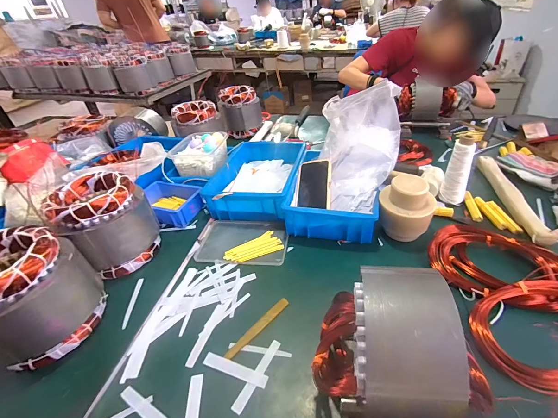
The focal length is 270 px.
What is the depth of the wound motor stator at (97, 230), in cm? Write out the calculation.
Edge pixels: (65, 184), (146, 264)
Real size ≈ 21.9 cm
Size in pixels = √((146 - 65)² + (264 - 184)²) = 114 px
Distance from the camera = focal length × real size / size in pixels = 270 × 21.9 / 114 = 51.9 cm
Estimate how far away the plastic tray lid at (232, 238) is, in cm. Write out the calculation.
Edge pixels: (200, 241), (286, 244)
Real size ≈ 18.7 cm
Size in pixels = √((286 - 200)² + (244 - 241)²) = 86 px
Distance from the camera = focal length × real size / size in pixels = 270 × 18.7 / 86 = 58.7 cm
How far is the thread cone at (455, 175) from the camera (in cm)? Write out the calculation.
Edge pixels: (468, 137), (448, 204)
Real size ≈ 16.5 cm
Size in pixels = √((468 - 448)² + (204 - 137)²) = 70 px
Distance from the camera = focal length × real size / size in pixels = 270 × 16.5 / 70 = 63.6 cm
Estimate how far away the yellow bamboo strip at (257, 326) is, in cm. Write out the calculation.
Edge pixels: (226, 358), (287, 300)
Real size ≈ 13.5 cm
Size in pixels = √((287 - 226)² + (358 - 300)²) = 84 px
Distance from the camera = focal length × real size / size in pixels = 270 × 13.5 / 84 = 43.4 cm
